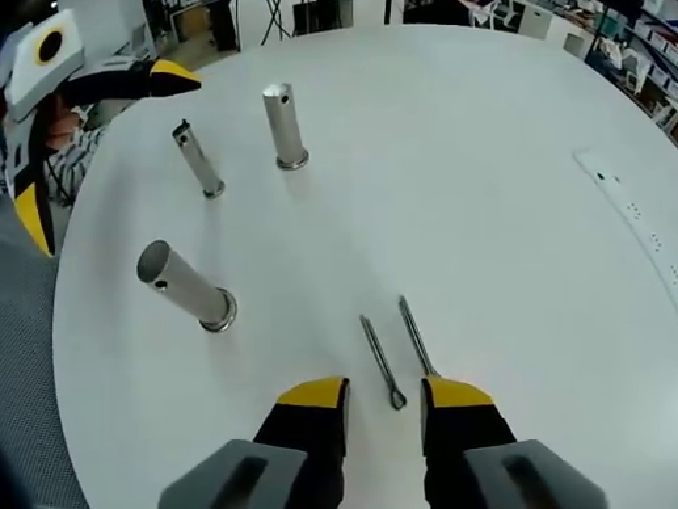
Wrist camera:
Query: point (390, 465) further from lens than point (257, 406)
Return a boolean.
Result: false
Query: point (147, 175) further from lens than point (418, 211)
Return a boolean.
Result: true
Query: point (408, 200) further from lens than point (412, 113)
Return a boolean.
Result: false
